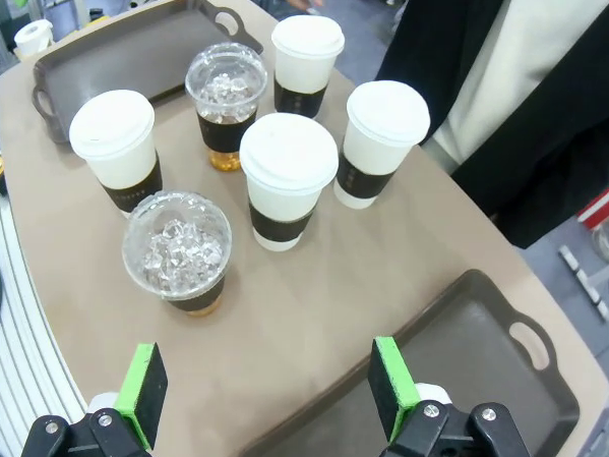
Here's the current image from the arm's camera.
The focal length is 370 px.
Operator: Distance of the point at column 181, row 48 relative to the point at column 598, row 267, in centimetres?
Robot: 235.7 cm.
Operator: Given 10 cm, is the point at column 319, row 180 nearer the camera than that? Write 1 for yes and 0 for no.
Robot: 0
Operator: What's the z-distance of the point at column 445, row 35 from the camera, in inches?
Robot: 18.3 in.
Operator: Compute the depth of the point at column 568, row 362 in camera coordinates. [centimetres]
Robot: 42.8 cm.
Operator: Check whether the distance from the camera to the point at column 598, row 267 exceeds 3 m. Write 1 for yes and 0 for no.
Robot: 0
